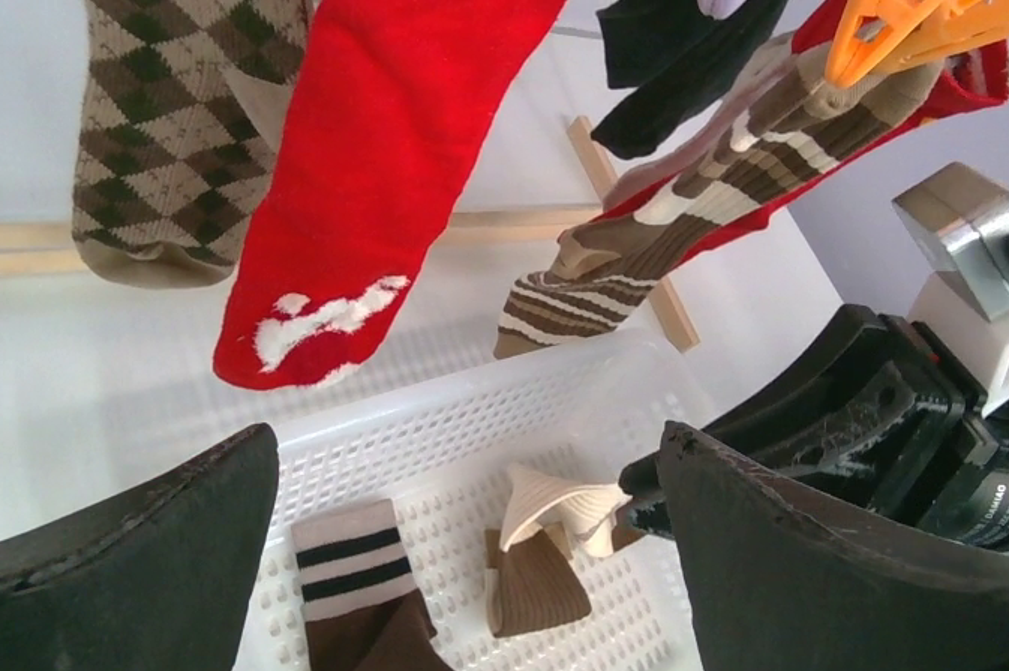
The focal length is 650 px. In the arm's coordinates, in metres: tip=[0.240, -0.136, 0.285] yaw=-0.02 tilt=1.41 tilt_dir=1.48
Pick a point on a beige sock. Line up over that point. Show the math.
Beige sock: pixel (570, 511)
Spot straight below the gripper: (272, 605)
Gap right in the image ≈ 0.177 m
Gap up in the image ≈ 0.063 m
Image right, in the arm's axes = (cos(yaw), sin(yaw)) = (cos(-0.02), sin(-0.02)) = (1.000, -0.020)
Image up, in the arm's axes = (-sin(yaw), cos(yaw)) = (0.020, 1.000)
Move = gap right · image right + gap up · image up = 0.177 · (1.000, -0.020) + 0.063 · (0.020, 1.000) = (0.178, 0.059) m
Goal = tip + move = (0.240, -0.136) + (0.178, 0.059) = (0.418, -0.077) m
Length of the move = √(0.178² + 0.059²) = 0.188 m
Lined up to begin with (within 0.02 m)? 0.188 ≥ 0.02, so no
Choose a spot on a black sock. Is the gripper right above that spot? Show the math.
Black sock: pixel (682, 65)
Spot straight below the gripper: (272, 605)
Gap right in the image ≈ 0.147 m
Gap up in the image ≈ 0.260 m
Image right, in the arm's axes = (cos(yaw), sin(yaw)) = (cos(-0.02), sin(-0.02)) = (1.000, -0.020)
Image up, in the arm's axes = (-sin(yaw), cos(yaw)) = (0.020, 1.000)
Move = gap right · image right + gap up · image up = 0.147 · (1.000, -0.020) + 0.260 · (0.020, 1.000) = (0.152, 0.257) m
Goal = tip + move = (0.240, -0.136) + (0.152, 0.257) = (0.392, 0.121) m
Length of the move = √(0.152² + 0.257²) = 0.299 m
Lined up (within 0.02 m)? 0.299 ≥ 0.02, so no
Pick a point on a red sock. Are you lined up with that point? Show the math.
Red sock: pixel (362, 164)
Spot straight below the gripper: (272, 605)
Gap right in the image ≈ -0.030 m, after correcting for the viewing angle (in raw pixels, the point is right of the landing spot)
Gap up in the image ≈ 0.083 m
Image right, in the arm's axes = (cos(yaw), sin(yaw)) = (cos(-0.02), sin(-0.02)) = (1.000, -0.020)
Image up, in the arm's axes = (-sin(yaw), cos(yaw)) = (0.020, 1.000)
Move = gap right · image right + gap up · image up = -0.030 · (1.000, -0.020) + 0.083 · (0.020, 1.000) = (-0.028, 0.084) m
Goal = tip + move = (0.240, -0.136) + (-0.028, 0.084) = (0.212, -0.052) m
Length of the move = √((-0.028)² + 0.084²) = 0.089 m
Lined up (within 0.02 m)? 0.089 ≥ 0.02, so no
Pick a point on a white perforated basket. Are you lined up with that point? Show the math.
White perforated basket: pixel (435, 390)
Spot straight below the gripper: (272, 605)
Gap right in the image ≈ 0.057 m
Gap up in the image ≈ 0.102 m
Image right, in the arm's axes = (cos(yaw), sin(yaw)) = (cos(-0.02), sin(-0.02)) = (1.000, -0.020)
Image up, in the arm's axes = (-sin(yaw), cos(yaw)) = (0.020, 1.000)
Move = gap right · image right + gap up · image up = 0.057 · (1.000, -0.020) + 0.102 · (0.020, 1.000) = (0.059, 0.101) m
Goal = tip + move = (0.240, -0.136) + (0.059, 0.101) = (0.299, -0.035) m
Length of the move = √(0.059² + 0.101²) = 0.117 m
Lined up (within 0.02 m)? 0.117 ≥ 0.02, so no
